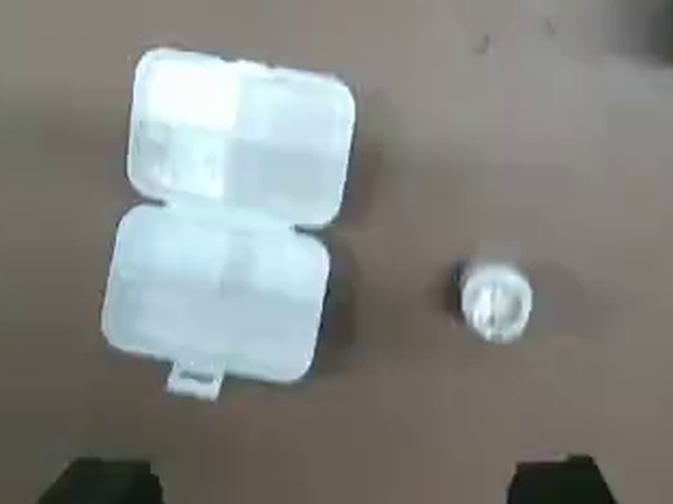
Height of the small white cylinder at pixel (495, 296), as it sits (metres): 0.047
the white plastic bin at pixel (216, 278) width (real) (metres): 0.097
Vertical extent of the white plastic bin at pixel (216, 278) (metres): 0.026
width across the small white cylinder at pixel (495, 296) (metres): 0.033
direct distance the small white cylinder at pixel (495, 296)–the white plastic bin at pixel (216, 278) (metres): 0.143
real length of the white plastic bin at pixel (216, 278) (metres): 0.166
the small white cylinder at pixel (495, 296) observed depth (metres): 0.390
